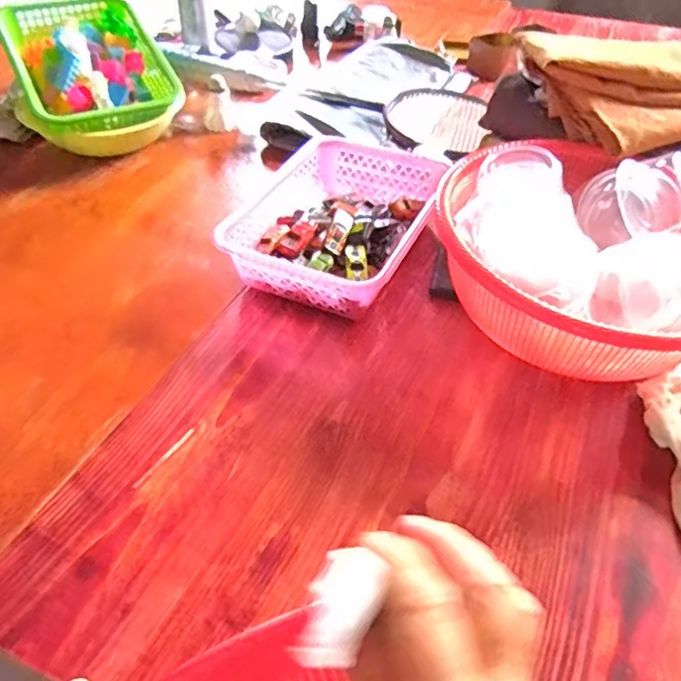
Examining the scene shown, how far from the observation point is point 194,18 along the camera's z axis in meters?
1.222

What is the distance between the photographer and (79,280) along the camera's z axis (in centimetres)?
76.7

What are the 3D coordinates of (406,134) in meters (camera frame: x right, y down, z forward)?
(0.112, -0.349, 1.027)

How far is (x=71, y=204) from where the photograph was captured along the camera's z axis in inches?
34.99

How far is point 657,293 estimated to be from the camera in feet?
1.952

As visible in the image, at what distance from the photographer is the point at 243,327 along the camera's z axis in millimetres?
700

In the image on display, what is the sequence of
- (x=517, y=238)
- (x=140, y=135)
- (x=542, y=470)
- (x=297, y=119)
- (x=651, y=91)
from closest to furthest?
1. (x=542, y=470)
2. (x=517, y=238)
3. (x=651, y=91)
4. (x=140, y=135)
5. (x=297, y=119)

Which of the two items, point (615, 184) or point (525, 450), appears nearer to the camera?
point (525, 450)

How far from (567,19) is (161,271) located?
4.320ft

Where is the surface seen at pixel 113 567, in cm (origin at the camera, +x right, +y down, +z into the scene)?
(-18.5, 18.6, 49.0)

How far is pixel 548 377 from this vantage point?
25.35 inches

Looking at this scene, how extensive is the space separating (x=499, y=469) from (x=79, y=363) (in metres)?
0.457

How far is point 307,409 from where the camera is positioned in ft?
2.008

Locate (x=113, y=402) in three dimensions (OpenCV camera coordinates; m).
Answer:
(-0.232, 0.064, 0.618)

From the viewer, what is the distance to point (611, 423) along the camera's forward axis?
23.51 inches

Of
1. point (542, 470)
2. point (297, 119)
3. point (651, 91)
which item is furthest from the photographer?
point (297, 119)

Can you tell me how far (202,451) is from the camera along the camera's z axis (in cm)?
57.5

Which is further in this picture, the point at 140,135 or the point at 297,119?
the point at 297,119

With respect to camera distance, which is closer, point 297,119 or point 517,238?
point 517,238

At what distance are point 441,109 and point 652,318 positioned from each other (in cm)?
63.5

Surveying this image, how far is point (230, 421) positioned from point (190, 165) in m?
0.528

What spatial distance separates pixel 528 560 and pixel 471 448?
0.119 metres

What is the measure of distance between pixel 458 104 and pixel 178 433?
2.624 feet
